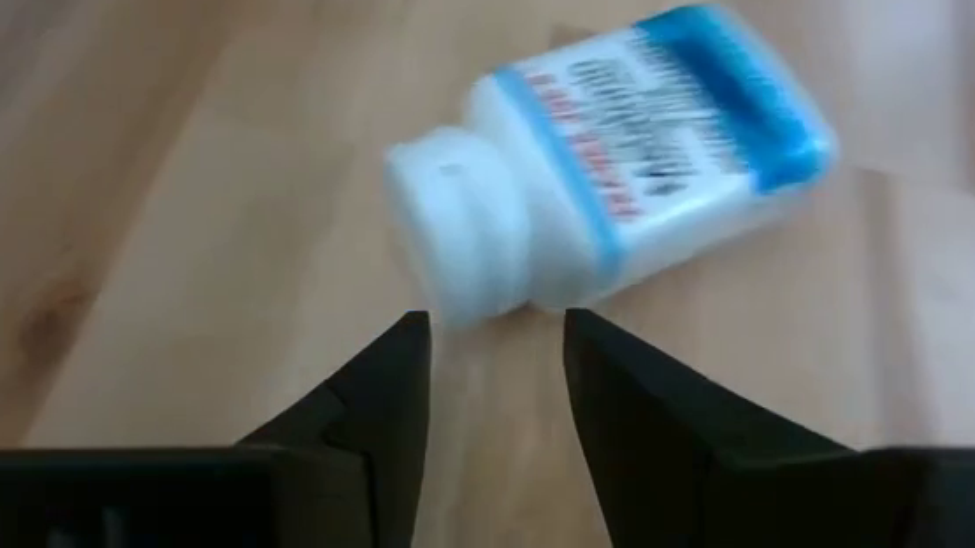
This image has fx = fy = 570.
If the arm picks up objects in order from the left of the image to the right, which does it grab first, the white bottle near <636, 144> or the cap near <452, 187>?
the cap
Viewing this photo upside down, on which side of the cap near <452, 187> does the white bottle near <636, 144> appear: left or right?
left
